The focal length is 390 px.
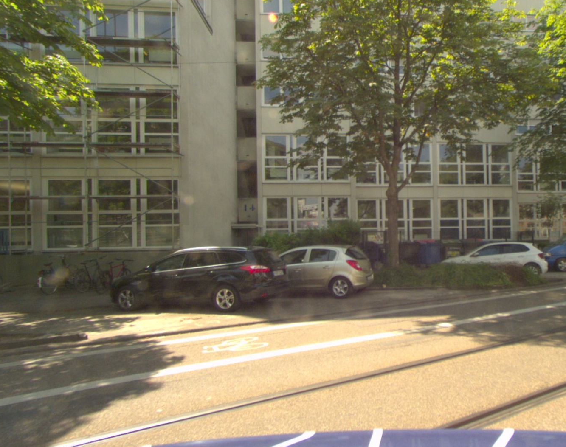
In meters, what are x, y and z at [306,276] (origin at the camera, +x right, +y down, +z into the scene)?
(0.73, 1.46, 10.64)

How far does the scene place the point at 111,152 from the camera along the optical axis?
17989mm

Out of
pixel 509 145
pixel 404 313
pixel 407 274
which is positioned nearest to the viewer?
pixel 404 313

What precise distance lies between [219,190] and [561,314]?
17151 millimetres

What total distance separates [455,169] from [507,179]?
500 cm

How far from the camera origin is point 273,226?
1056 inches

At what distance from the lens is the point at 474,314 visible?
25.1 feet

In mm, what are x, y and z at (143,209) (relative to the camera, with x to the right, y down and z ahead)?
(-5252, -507, 17383)

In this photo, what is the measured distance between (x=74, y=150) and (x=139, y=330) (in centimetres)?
1206

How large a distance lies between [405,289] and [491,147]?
56.4ft

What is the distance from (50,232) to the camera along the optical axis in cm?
1803

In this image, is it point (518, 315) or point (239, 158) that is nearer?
point (518, 315)

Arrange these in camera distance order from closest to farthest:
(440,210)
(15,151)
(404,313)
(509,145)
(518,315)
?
(518,315) < (404,313) < (15,151) < (509,145) < (440,210)

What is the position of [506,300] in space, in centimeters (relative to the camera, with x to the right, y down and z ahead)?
(590, 205, 911)

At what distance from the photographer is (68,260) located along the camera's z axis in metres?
16.3

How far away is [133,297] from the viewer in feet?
33.5

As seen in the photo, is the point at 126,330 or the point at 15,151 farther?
the point at 15,151

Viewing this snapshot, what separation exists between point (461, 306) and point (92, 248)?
1454 cm

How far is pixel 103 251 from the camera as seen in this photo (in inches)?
689

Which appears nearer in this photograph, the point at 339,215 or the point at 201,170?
the point at 201,170

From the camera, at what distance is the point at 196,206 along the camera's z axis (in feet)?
58.7

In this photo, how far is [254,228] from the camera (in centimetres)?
2325

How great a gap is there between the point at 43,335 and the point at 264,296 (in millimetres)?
4061
